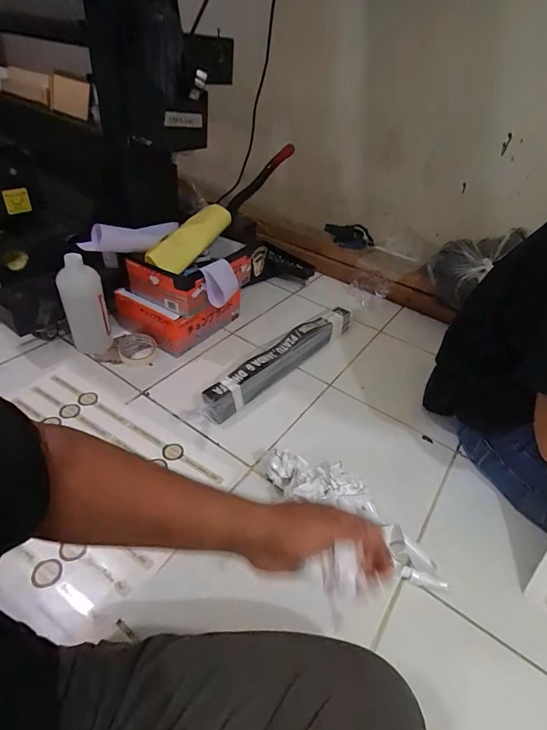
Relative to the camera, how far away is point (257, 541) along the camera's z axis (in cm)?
35.9

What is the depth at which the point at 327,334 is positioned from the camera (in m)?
0.980

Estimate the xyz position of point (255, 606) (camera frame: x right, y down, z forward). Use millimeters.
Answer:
(-26, 336, 536)

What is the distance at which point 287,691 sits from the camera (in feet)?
1.107

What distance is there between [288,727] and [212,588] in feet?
0.820

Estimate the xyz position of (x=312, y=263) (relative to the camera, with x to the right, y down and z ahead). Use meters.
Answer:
(0.130, -0.338, 1.289)

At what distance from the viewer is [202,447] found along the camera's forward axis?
73.1 cm

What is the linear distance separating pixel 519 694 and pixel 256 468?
1.532ft

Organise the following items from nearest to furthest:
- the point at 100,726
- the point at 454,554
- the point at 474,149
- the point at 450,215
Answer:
the point at 100,726 → the point at 454,554 → the point at 474,149 → the point at 450,215

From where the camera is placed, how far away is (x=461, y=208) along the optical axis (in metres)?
1.188

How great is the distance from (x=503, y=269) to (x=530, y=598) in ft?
1.752

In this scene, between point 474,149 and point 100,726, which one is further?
point 474,149

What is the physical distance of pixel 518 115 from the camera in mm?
1003

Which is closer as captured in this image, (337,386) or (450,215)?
(337,386)

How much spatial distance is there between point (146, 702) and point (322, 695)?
0.152 metres

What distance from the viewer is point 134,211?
3.665 ft

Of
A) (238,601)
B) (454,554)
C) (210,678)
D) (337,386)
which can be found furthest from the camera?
(337,386)

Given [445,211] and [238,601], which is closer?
[238,601]

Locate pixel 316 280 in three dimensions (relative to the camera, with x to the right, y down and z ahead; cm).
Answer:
(14.1, -27.8, 126.5)

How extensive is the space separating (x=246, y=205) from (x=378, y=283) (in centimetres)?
64.2

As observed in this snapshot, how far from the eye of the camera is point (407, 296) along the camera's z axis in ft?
3.895

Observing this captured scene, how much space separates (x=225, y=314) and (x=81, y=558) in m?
0.639

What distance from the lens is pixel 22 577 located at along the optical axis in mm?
539
